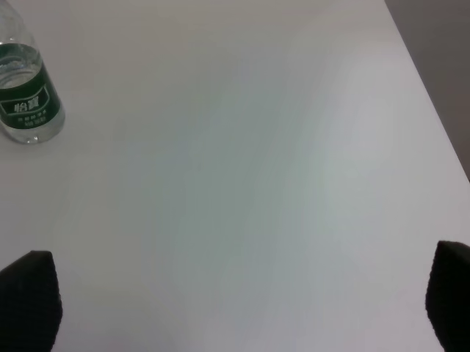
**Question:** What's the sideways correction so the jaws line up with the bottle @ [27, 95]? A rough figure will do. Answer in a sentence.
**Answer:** The horizontal offset in the image from the tool tip to the bottle @ [27, 95] is 18 cm left.

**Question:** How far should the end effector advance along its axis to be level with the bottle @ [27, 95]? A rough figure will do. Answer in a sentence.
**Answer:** The fingertips would draw level with the bottle @ [27, 95] after a forward move of 28 cm.

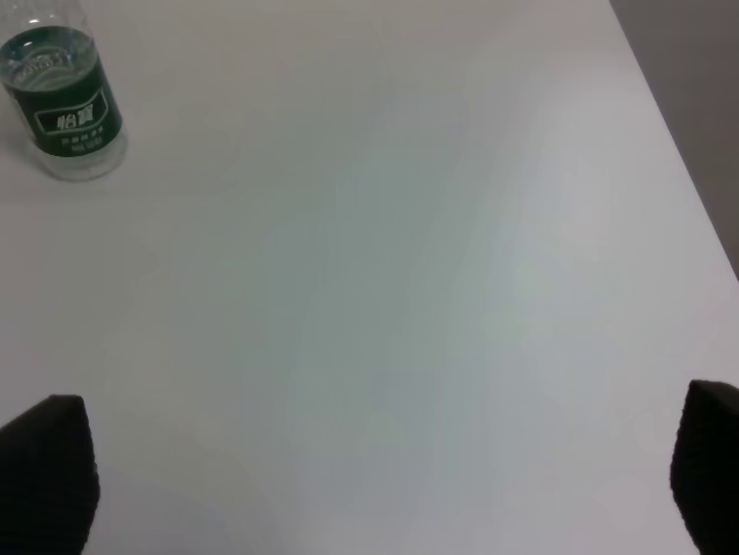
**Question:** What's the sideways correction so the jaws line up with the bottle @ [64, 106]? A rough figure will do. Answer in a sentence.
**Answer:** The horizontal offset in the image from the tool tip to the bottle @ [64, 106] is 18 cm left.

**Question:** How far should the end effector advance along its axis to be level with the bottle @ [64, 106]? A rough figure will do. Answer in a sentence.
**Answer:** The fingertips would draw level with the bottle @ [64, 106] after a forward move of 32 cm.

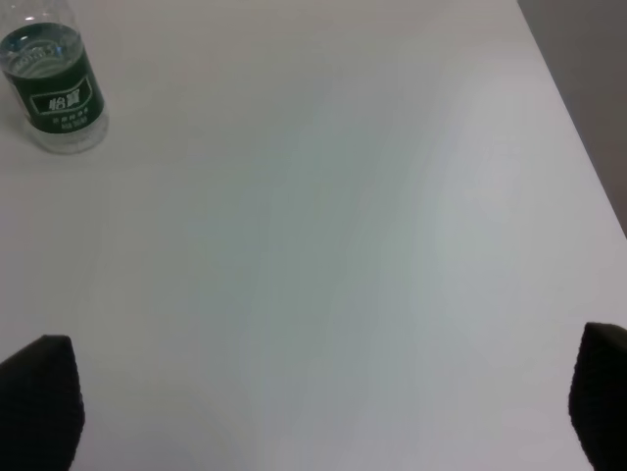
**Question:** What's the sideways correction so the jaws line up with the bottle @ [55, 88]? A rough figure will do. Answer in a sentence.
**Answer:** The horizontal offset in the image from the tool tip to the bottle @ [55, 88] is 18 cm left.

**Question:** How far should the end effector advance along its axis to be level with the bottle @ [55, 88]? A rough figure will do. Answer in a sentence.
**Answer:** The fingertips would draw level with the bottle @ [55, 88] after a forward move of 32 cm.

